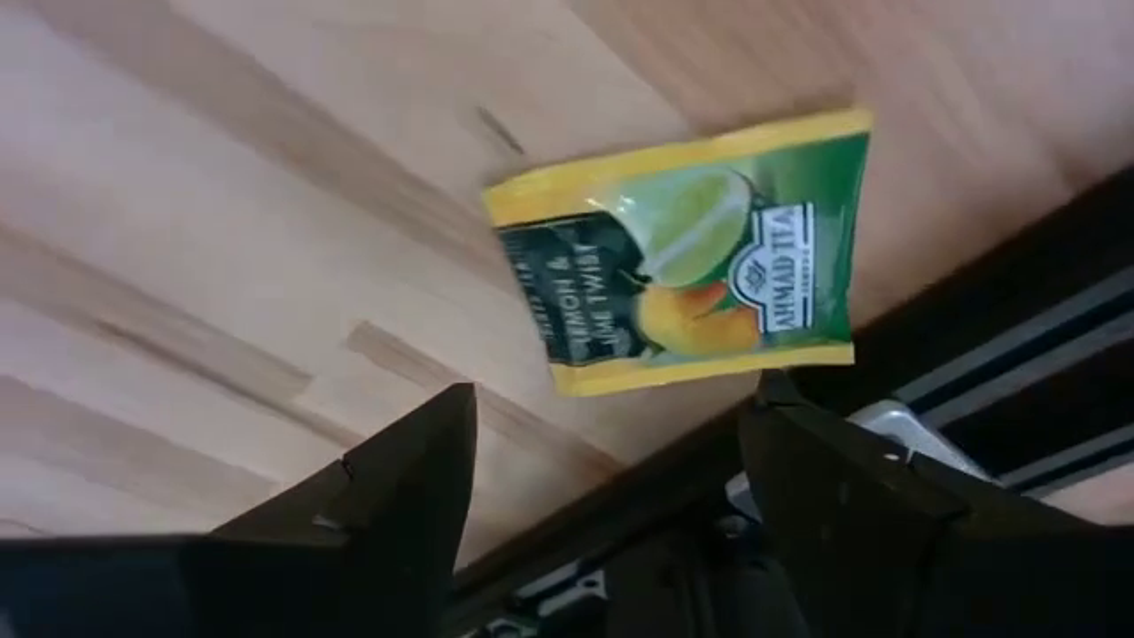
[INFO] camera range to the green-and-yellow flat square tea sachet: 128 mm
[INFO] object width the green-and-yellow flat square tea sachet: 74 mm
